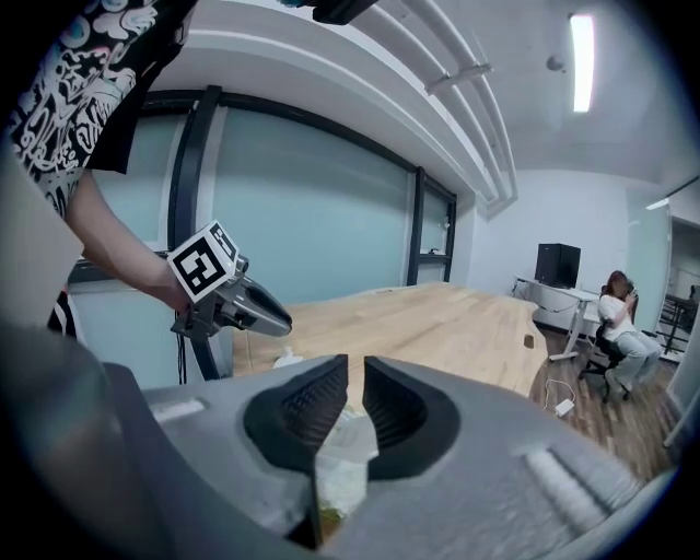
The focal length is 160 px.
The depth of the point at <481, 300> is 78.5 cm.
The depth of the point at <497, 253> is 218.4 cm.
The depth of the point at <388, 319> is 53.6 cm.
The depth of the point at <401, 199> is 138.9 cm.
The depth of the point at <464, 375> is 26.7 cm.
The depth of the point at <310, 413> is 6.8 cm.
The depth at the point at <244, 365> is 26.7 cm.
